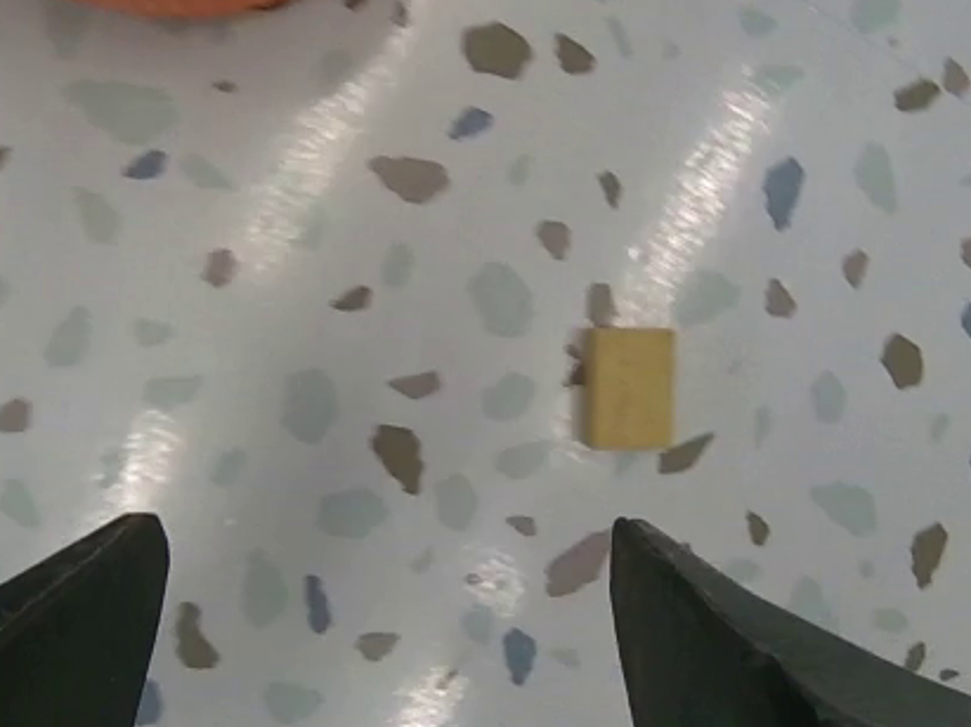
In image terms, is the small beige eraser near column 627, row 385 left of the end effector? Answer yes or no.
no
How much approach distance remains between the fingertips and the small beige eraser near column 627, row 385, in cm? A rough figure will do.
Estimated 8 centimetres.
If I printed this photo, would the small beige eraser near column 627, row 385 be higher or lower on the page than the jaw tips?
The small beige eraser near column 627, row 385 is higher in the photo.
